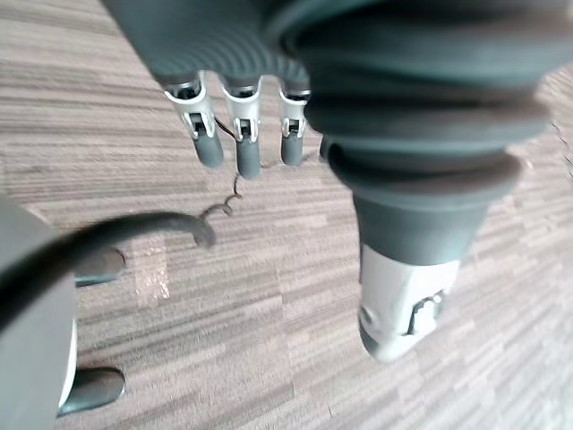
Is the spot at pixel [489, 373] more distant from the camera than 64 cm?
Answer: Yes
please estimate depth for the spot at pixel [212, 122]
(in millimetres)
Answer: Somewhere near 149 mm.
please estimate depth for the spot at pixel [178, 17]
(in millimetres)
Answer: 65 mm from the camera.
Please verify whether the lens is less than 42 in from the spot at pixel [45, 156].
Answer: Yes
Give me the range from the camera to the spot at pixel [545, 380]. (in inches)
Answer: 51.4 in from the camera.
